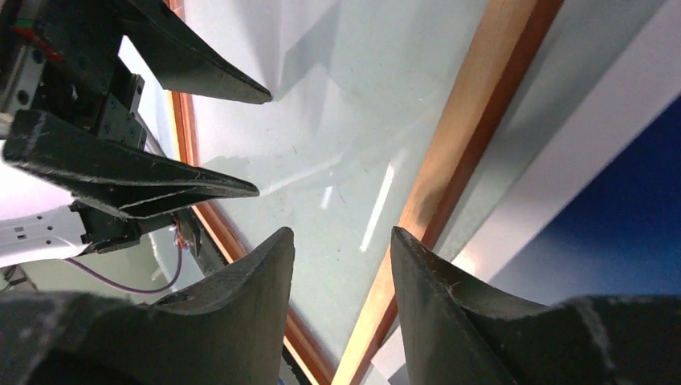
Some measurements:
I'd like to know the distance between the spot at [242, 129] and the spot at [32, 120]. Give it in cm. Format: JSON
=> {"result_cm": 17.6}
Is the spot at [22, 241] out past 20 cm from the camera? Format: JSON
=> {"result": true}
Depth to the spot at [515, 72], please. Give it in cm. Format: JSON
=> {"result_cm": 11.4}
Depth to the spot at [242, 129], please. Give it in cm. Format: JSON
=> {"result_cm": 30.0}
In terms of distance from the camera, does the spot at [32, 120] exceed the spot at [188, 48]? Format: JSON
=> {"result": false}
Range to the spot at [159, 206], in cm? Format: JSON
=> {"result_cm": 21.6}
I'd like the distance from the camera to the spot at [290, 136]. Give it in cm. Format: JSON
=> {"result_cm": 24.3}
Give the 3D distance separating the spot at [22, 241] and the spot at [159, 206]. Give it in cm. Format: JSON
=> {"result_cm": 34.2}
